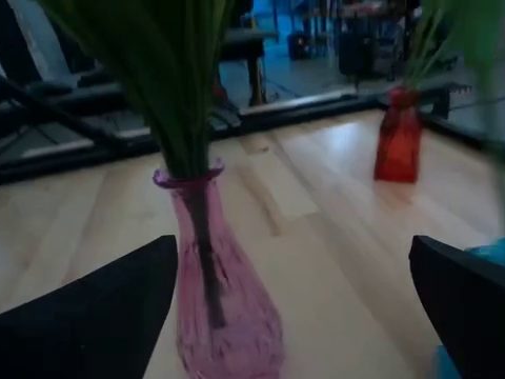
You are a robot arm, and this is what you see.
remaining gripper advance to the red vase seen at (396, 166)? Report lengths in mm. 301
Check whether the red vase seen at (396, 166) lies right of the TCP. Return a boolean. True
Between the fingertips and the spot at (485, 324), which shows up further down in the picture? The spot at (485, 324)
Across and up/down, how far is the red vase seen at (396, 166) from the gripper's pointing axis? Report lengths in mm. right by 147, down by 61
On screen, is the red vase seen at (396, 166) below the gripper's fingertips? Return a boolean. False
